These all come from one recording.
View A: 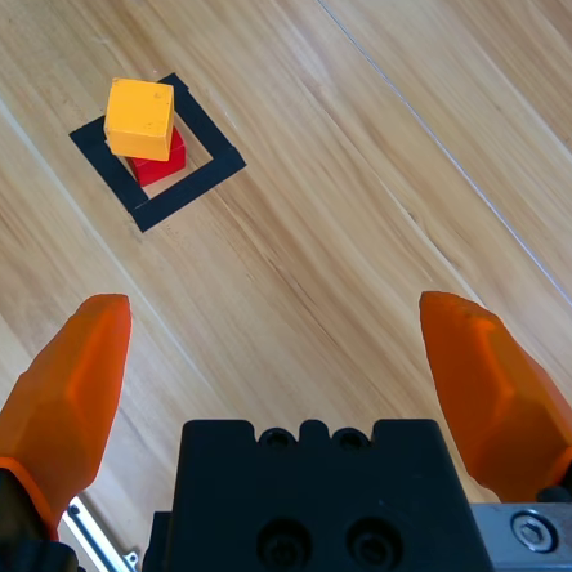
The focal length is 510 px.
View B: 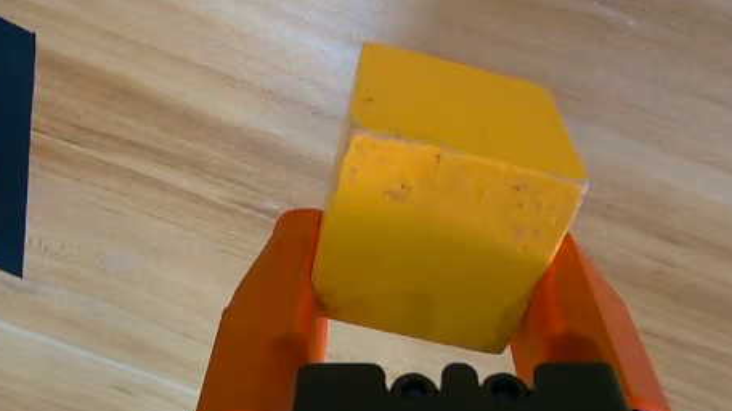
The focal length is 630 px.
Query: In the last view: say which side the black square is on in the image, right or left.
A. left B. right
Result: A. left
